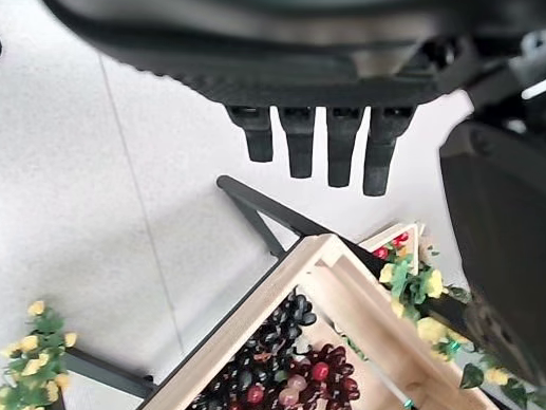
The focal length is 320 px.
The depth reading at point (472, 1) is 1.7 inches.
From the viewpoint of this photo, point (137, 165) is 24.2 inches away.
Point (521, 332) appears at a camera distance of 2.6 inches.
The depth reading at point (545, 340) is 2.4 inches.
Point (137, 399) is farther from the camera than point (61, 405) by 12.0 inches.
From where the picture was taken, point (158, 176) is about 25.2 inches away.
